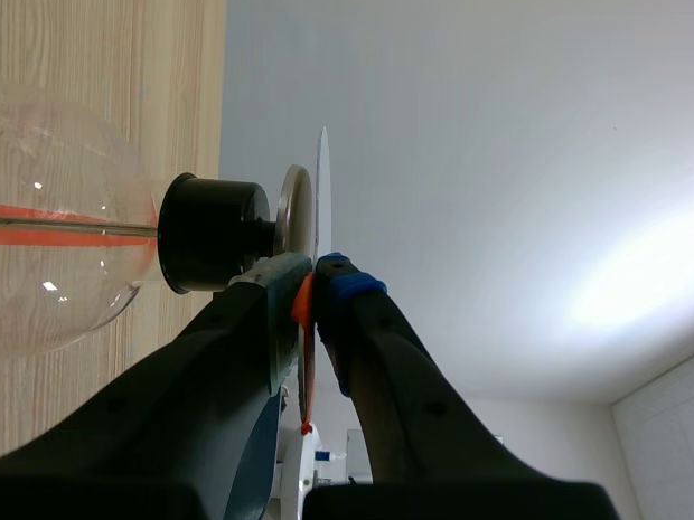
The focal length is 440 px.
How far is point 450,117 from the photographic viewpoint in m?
1.03

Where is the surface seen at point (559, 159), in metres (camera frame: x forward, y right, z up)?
(1.126, 0.554, 0.263)

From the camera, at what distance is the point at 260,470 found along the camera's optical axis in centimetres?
60.4

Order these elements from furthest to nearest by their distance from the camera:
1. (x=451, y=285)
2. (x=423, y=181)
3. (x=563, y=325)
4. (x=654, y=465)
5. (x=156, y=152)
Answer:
(x=654, y=465) → (x=563, y=325) → (x=451, y=285) → (x=423, y=181) → (x=156, y=152)

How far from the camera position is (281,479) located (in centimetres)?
222.7

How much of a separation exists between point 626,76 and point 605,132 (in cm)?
15.0

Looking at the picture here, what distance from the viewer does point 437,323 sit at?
1900mm

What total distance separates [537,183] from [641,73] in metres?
0.35

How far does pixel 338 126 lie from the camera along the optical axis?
1056 millimetres

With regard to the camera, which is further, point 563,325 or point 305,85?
point 563,325

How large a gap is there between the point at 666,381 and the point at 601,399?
1.379 ft

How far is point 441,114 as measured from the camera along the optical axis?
1.02m

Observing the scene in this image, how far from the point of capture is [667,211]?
126.8 cm

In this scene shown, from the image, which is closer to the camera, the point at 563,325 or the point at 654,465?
the point at 563,325

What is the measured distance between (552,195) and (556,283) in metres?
0.51

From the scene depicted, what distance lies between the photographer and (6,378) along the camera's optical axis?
0.736 ft

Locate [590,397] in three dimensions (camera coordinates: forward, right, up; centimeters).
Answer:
(256.8, 145.7, -82.4)

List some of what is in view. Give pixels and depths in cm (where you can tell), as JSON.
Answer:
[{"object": "metal plate", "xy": [292, 211]}, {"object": "black stopper", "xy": [212, 233], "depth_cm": 13.3}, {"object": "orange strip", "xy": [305, 330]}, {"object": "thin white disc", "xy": [322, 183]}]
